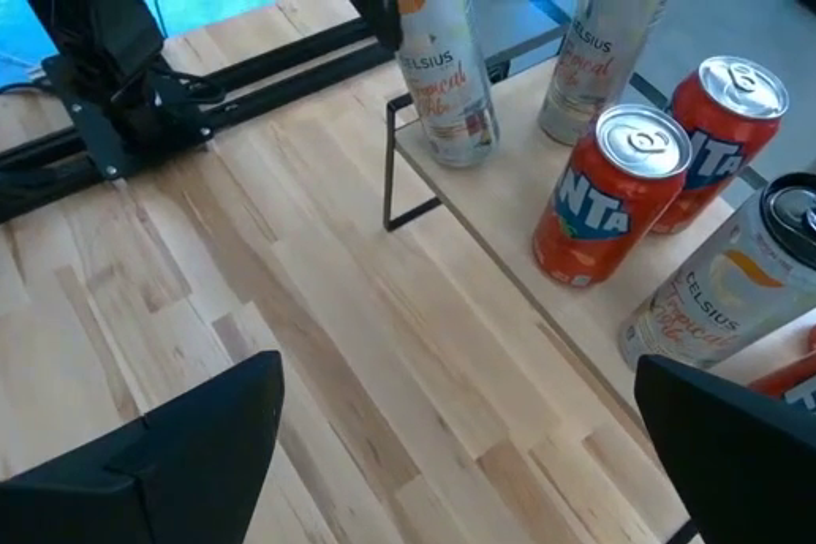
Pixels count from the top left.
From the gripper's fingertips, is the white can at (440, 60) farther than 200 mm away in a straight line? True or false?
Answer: True.
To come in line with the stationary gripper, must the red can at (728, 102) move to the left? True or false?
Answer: True.
